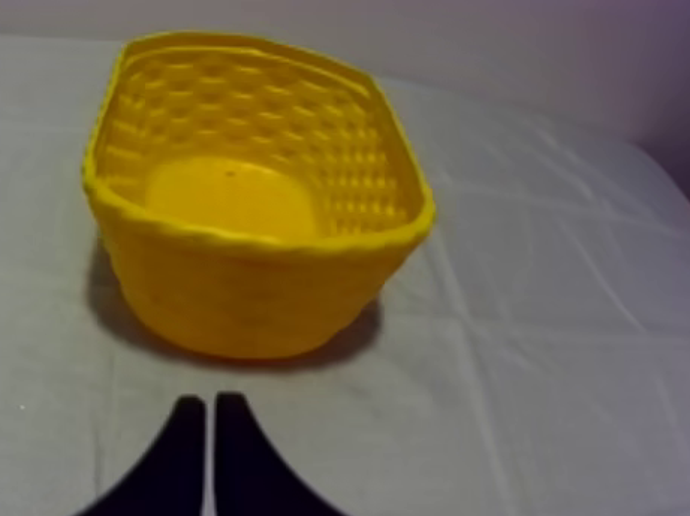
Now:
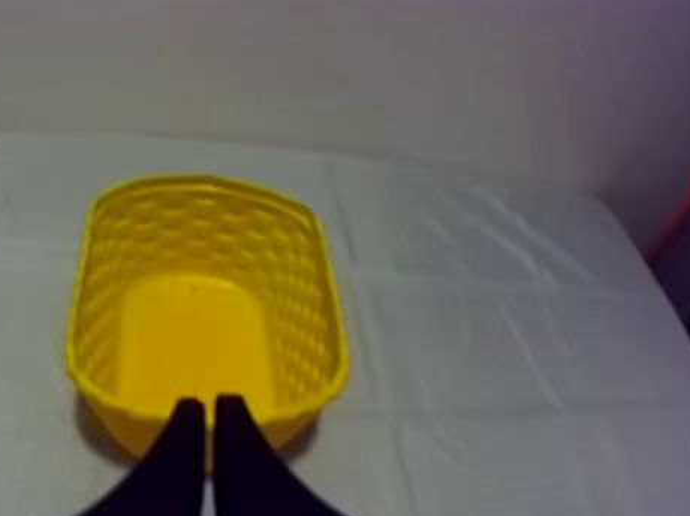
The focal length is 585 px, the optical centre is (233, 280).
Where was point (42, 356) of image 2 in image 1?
[50, 231]
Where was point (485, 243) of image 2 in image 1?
[538, 167]
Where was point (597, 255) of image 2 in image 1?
[650, 194]
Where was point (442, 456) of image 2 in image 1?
[524, 365]
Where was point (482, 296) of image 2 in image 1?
[543, 213]
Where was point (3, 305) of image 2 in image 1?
[9, 183]
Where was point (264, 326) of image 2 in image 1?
[312, 214]
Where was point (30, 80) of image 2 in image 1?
out of view
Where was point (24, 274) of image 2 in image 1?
[36, 155]
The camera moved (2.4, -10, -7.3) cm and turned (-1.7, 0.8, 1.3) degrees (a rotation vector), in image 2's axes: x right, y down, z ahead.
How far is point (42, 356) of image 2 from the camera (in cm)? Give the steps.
Same point in image 1: (50, 231)
Lens distortion: too large to triangulate
Estimated depth ≈ 43.8 cm
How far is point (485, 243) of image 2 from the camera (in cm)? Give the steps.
Same point in image 1: (538, 167)
Lens distortion: too large to triangulate
Estimated depth ≈ 62.1 cm
